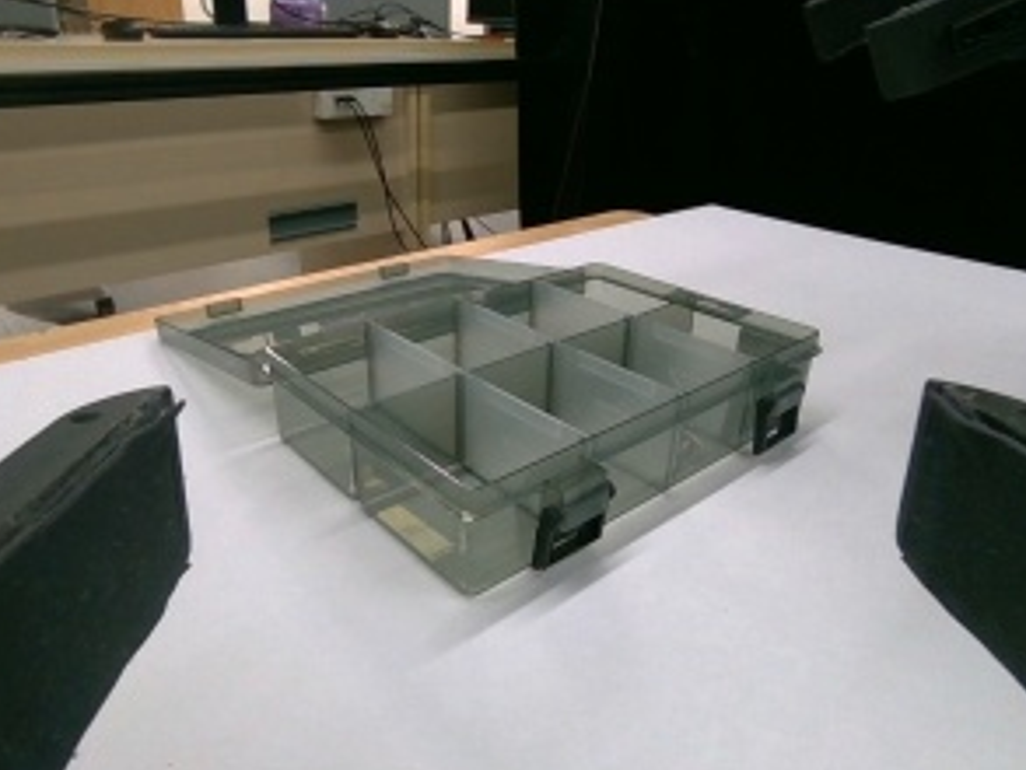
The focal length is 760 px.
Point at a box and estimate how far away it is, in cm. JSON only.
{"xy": [530, 414], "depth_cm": 25.4}
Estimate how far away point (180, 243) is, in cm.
143.6
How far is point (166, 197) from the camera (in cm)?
138.8
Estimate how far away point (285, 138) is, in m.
1.475
